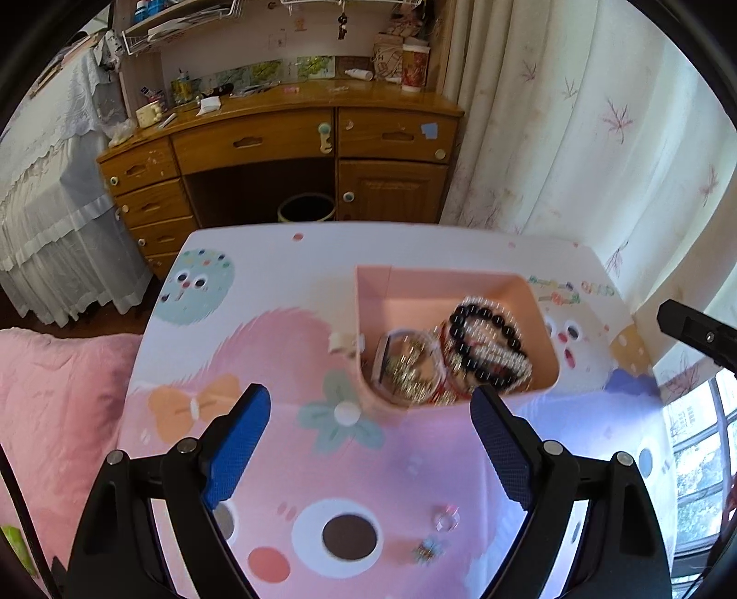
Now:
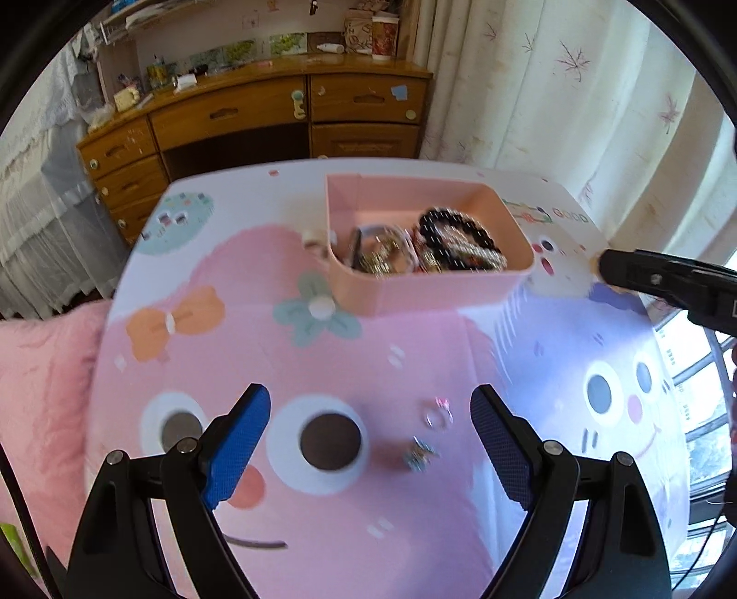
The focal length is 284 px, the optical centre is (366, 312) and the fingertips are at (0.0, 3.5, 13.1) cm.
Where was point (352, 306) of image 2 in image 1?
[377, 416]
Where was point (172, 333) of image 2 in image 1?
[196, 419]
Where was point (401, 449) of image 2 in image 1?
[411, 546]
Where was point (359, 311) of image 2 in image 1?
[383, 421]
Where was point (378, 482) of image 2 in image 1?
[388, 571]
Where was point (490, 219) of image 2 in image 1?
[519, 310]
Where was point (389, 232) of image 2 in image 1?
[418, 338]
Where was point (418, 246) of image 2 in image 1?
[446, 350]
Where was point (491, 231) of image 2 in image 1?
[519, 326]
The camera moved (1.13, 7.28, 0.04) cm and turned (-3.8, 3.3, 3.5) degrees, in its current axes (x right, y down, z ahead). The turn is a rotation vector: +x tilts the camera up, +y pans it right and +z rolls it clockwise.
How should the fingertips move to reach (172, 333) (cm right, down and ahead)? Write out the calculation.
In image 1: (196, 419)
Lens distortion: too large to triangulate
Estimated depth ≈ 20.3 cm
Right of the camera ≈ -16.8 cm
Down from the camera ≈ 1.8 cm
From the fingertips = (right, down, depth) − fingertips = (-16.8, 1.8, 20.3) − (0.0, 3.5, 13.1) = (-16.8, -1.7, 7.2) cm
Between the fingers? no
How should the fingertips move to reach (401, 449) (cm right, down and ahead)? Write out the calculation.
In image 1: (411, 546)
Lens distortion: too large to triangulate
Estimated depth ≈ 17.2 cm
Right of the camera ≈ 2.3 cm
Down from the camera ≈ 9.1 cm
From the fingertips = (right, down, depth) − fingertips = (2.3, 9.1, 17.2) − (0.0, 3.5, 13.1) = (2.3, 5.6, 4.1) cm
Between the fingers? no
